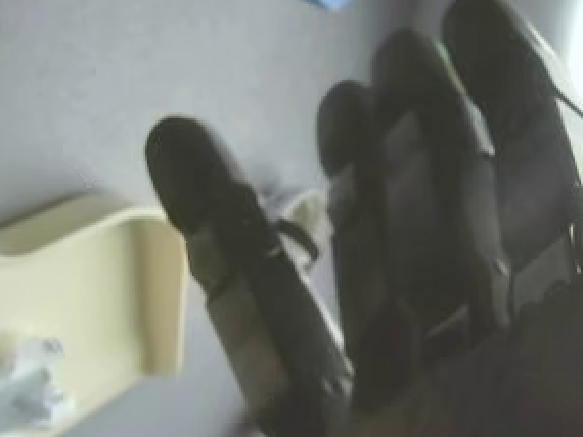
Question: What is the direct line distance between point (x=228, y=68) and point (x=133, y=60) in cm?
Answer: 4.4 cm.

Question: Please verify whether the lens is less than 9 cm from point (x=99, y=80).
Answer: No.

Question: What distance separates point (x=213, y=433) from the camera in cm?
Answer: 36.5 cm.

